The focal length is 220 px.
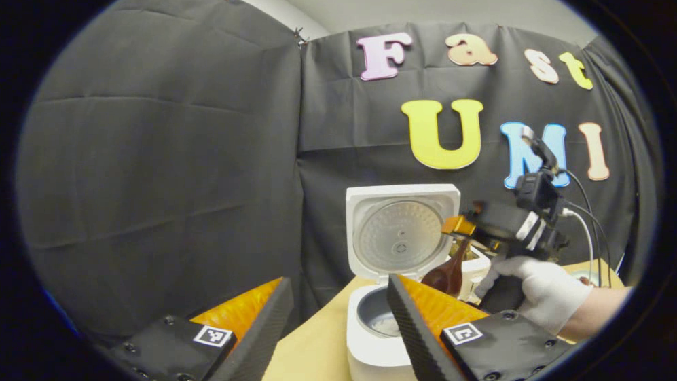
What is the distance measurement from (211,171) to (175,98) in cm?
32.5

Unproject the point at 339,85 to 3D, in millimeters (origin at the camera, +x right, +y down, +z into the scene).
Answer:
(7, -606, 991)

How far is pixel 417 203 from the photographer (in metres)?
0.45

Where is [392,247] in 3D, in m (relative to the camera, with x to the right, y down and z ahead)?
(0.129, 0.155, 0.490)

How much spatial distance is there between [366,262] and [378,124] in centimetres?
70.1

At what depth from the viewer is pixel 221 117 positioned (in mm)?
681

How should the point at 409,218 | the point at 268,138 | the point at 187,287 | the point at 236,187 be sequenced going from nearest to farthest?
1. the point at 409,218
2. the point at 187,287
3. the point at 236,187
4. the point at 268,138

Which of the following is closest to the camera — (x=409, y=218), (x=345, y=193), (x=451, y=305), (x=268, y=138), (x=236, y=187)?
(x=451, y=305)

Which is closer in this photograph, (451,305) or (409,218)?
(451,305)

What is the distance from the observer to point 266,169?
0.89 m

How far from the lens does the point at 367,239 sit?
47.6cm

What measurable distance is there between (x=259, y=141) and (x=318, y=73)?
1.884 feet

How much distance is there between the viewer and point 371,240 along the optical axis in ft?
1.57

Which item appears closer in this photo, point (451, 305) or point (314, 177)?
point (451, 305)

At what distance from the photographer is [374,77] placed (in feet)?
3.03

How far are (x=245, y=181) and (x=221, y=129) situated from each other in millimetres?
251

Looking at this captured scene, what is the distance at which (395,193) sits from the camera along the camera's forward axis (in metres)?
0.43

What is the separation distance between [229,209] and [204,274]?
11.56 inches

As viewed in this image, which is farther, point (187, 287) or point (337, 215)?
point (337, 215)

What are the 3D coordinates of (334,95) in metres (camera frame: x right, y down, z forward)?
(-0.021, -0.547, 1.004)

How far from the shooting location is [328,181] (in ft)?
3.44

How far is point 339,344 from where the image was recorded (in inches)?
14.85

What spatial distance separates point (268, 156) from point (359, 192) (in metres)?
0.60
